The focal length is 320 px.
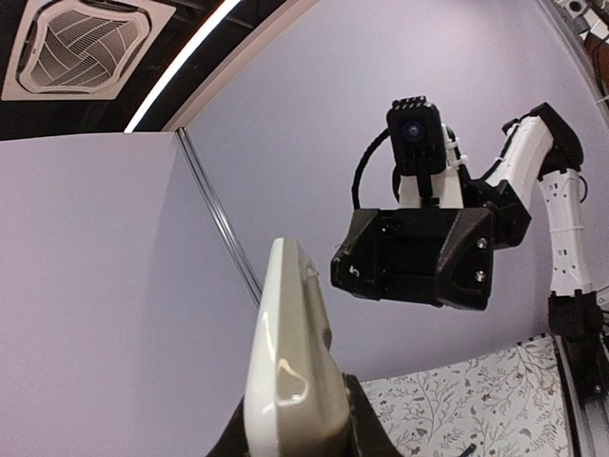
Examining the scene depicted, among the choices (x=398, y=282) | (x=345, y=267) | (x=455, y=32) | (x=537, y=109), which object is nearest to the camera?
(x=345, y=267)

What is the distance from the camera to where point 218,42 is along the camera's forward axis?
90.99 inches

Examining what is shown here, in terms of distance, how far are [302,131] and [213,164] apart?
0.33 metres

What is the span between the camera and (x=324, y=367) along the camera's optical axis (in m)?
0.07

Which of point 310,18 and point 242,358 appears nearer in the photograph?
point 310,18

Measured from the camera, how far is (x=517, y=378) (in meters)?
0.47

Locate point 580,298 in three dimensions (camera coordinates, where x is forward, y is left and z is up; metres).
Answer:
(0.345, -0.407, -0.108)

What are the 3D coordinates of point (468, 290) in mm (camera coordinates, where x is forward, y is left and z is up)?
(178, -102, -40)

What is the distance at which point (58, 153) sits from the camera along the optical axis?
25.89 inches

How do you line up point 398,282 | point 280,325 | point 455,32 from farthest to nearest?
point 455,32 > point 398,282 > point 280,325

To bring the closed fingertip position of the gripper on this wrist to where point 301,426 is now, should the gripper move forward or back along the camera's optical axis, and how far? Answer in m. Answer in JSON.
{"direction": "back", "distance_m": 0.042}

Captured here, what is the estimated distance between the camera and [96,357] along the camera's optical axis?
55.7 centimetres

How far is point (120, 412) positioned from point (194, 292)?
14.89 inches

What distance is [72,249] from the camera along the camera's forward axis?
61.3 cm

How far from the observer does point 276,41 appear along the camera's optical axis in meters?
0.78

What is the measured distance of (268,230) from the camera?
924 mm

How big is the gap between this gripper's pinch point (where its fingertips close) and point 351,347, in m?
0.82

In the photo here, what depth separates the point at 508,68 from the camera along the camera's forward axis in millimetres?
524

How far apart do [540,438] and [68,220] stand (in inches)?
39.46

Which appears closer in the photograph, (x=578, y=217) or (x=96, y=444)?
(x=578, y=217)

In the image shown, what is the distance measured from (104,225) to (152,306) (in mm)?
234

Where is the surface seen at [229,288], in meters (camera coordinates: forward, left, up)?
(0.931, 0.213, -0.187)

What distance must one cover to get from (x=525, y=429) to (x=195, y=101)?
10.352 feet

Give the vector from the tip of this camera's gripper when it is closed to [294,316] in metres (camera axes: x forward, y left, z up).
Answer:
(-0.009, 0.002, 0.027)

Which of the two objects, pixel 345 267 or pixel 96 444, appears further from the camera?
pixel 96 444

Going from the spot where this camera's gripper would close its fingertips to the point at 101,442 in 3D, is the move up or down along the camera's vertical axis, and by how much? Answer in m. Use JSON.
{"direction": "down", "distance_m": 0.391}

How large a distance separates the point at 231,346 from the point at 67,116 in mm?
2560
